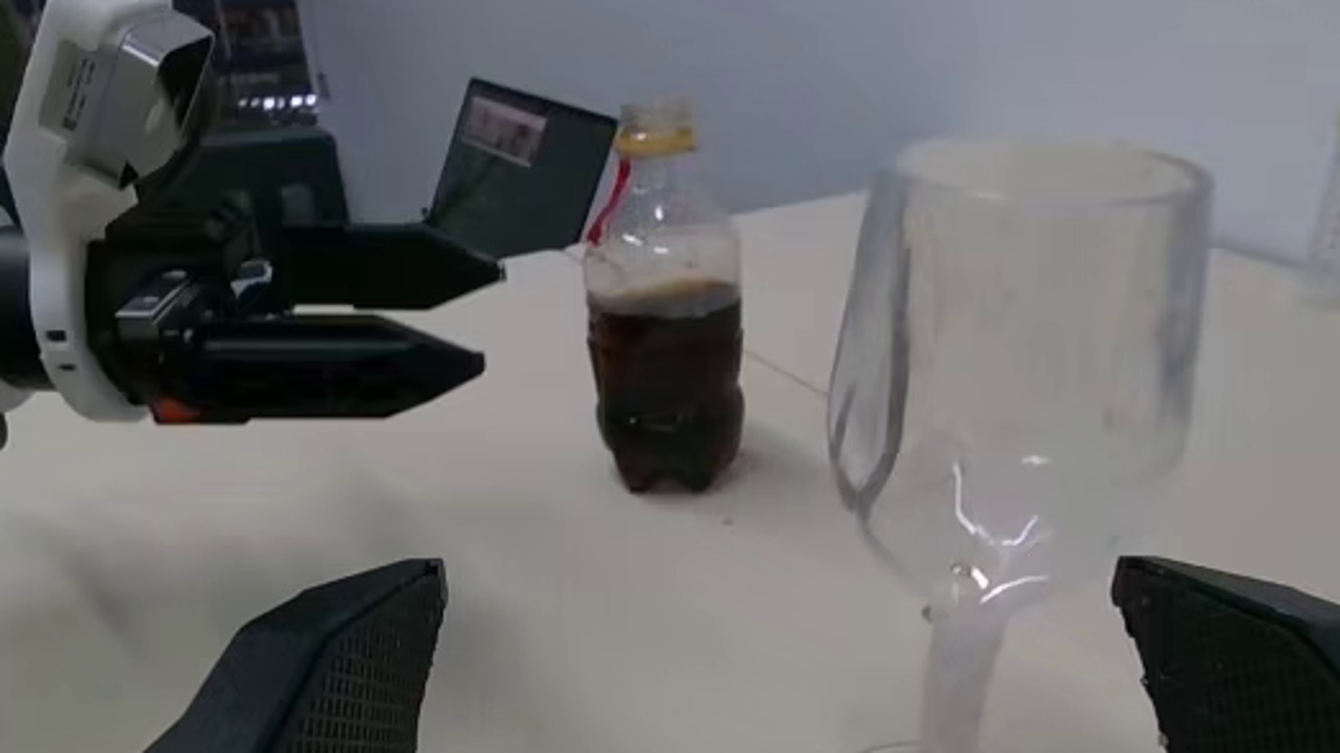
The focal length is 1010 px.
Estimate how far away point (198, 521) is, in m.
0.40
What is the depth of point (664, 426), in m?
0.39
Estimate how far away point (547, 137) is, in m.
0.86
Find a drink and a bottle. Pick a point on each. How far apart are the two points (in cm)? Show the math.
Drink: pixel (667, 347), depth ≈ 38.3 cm
Bottle: pixel (659, 262), depth ≈ 37.2 cm
Difference in the image plane ≈ 3.0 cm
Depth difference = 38.3 − 37.2 = 1.1 cm
Distance = √(difference in the image plane² + depth difference²) = √(3.0² + 1.1²) = 3.2 cm
